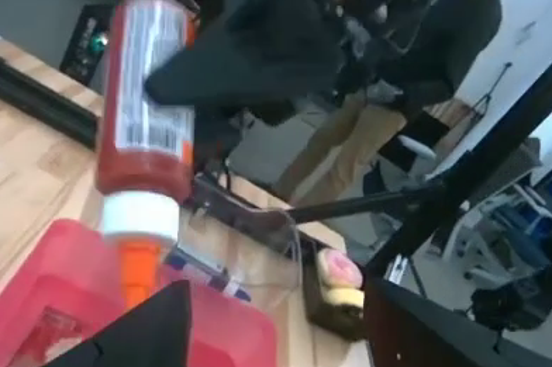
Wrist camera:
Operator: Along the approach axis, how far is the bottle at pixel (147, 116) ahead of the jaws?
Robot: 60 millimetres
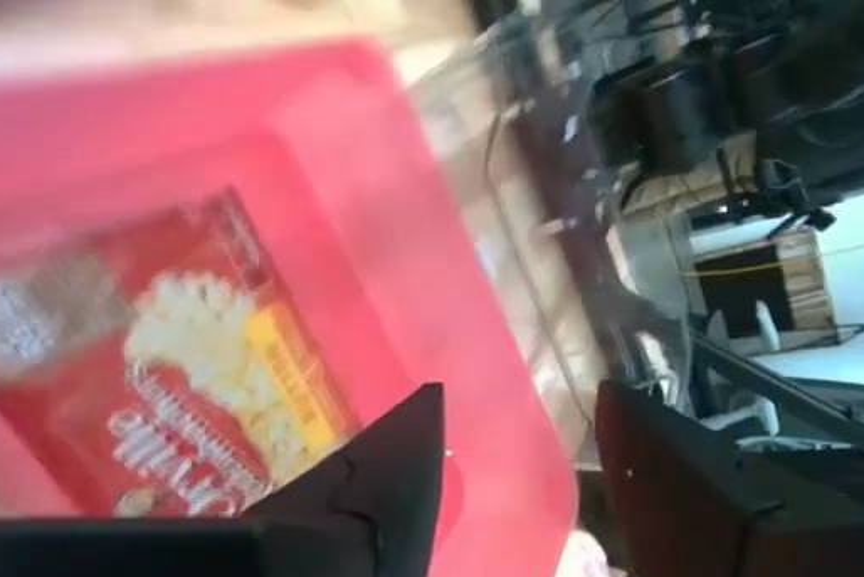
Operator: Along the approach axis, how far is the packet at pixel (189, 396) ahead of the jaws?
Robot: 68 millimetres
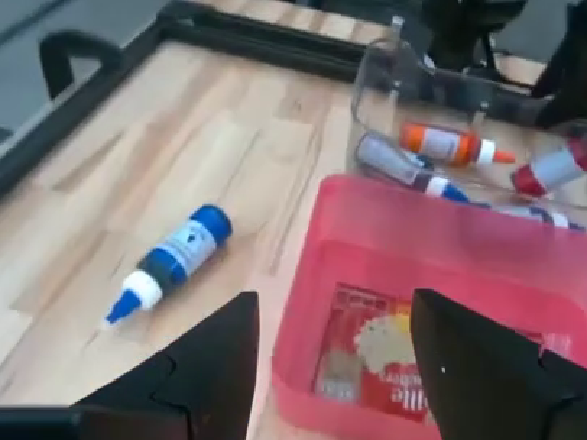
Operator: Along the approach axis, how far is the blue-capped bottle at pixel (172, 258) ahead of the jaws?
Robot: 224 millimetres
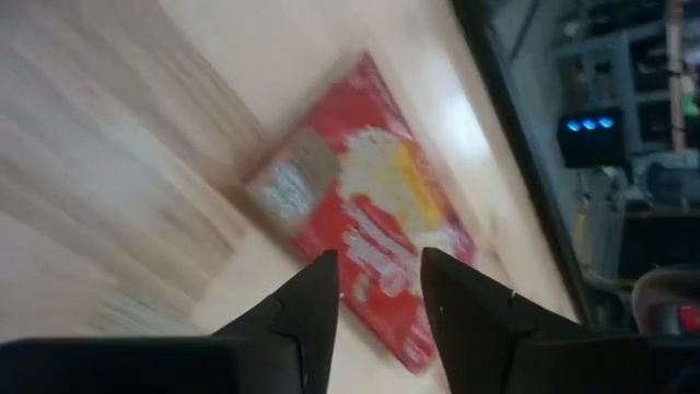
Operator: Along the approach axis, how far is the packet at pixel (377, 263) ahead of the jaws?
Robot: 78 millimetres
